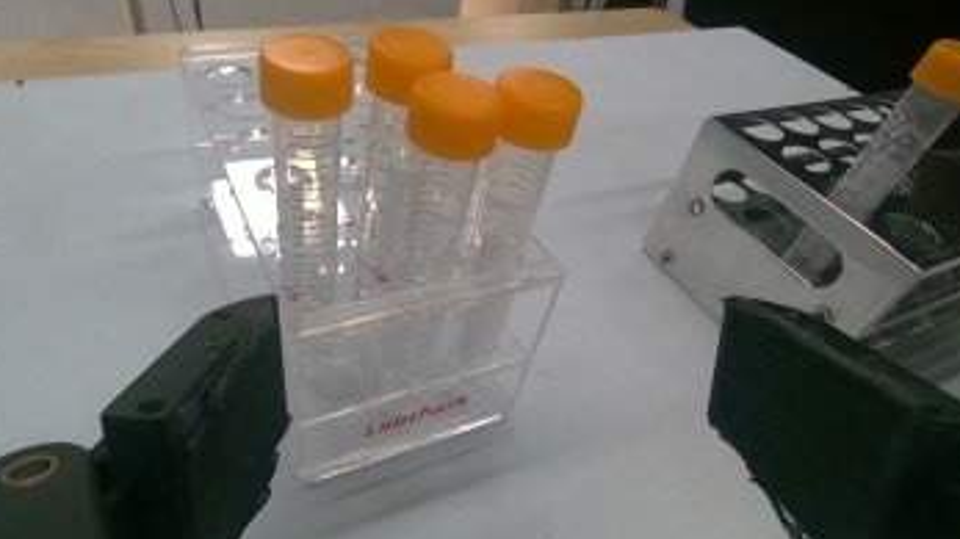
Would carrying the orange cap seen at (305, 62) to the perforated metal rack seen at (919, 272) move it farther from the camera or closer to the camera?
farther

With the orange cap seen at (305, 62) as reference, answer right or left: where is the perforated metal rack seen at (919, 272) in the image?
right

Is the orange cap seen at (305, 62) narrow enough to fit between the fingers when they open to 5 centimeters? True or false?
true

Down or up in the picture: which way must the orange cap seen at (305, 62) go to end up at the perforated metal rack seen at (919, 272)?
down

